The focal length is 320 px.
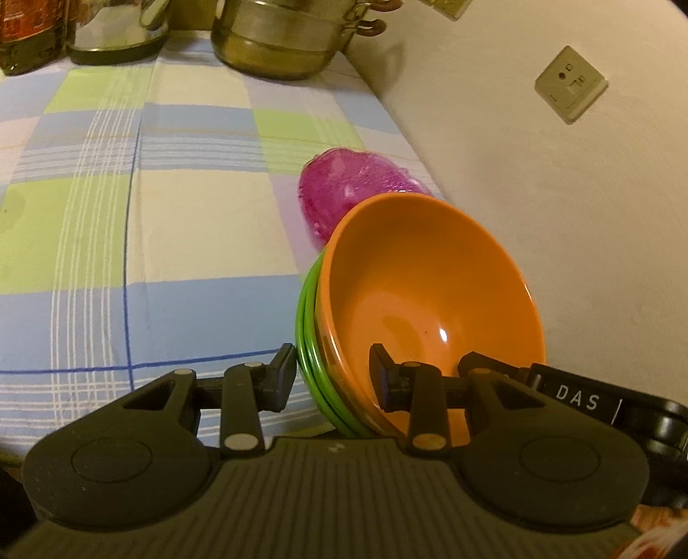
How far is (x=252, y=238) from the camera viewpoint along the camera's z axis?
12.92 inches

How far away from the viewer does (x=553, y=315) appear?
0.364 m

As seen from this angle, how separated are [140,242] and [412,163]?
0.452m

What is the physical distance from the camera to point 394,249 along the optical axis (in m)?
0.203

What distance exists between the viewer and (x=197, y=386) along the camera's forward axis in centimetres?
9.0

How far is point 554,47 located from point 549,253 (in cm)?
30.3

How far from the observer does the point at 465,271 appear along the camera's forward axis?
0.204 metres

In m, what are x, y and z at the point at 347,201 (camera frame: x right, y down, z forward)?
(0.014, -0.088, 0.395)

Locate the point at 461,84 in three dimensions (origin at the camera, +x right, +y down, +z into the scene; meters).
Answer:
(0.216, -0.323, 0.453)

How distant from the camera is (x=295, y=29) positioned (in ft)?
1.390

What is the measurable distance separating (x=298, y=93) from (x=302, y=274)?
38.3 cm

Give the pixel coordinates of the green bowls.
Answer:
[308, 340]

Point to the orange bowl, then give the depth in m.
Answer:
(426, 297), 0.218 m

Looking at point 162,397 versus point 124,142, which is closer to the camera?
point 162,397

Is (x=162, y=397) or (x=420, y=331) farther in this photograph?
(x=420, y=331)

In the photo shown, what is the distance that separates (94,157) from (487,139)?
55.8 cm

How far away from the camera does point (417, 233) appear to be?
199mm

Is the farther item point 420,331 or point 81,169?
point 81,169

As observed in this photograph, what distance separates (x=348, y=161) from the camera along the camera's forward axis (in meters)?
0.390
